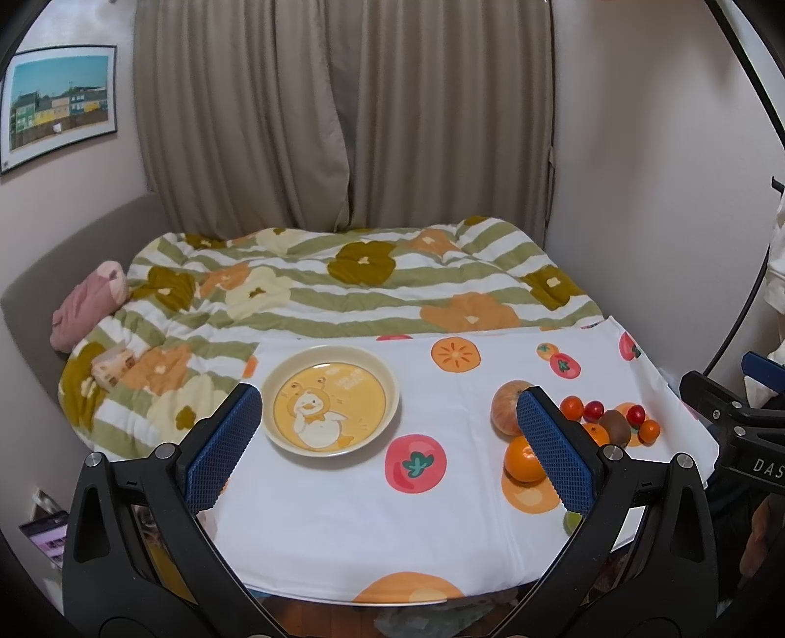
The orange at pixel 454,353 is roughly 8.3 centimeters across.
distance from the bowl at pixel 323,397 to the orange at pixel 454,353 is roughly 22.6 centimeters
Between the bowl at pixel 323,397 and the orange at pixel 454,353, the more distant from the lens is the orange.
